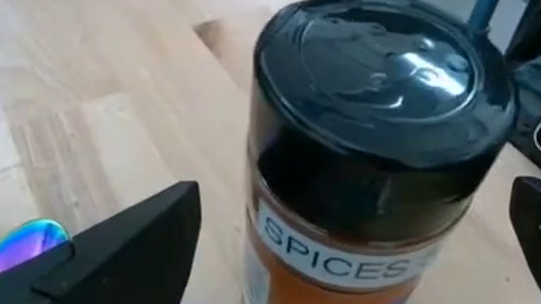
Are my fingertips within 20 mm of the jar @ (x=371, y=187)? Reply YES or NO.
NO
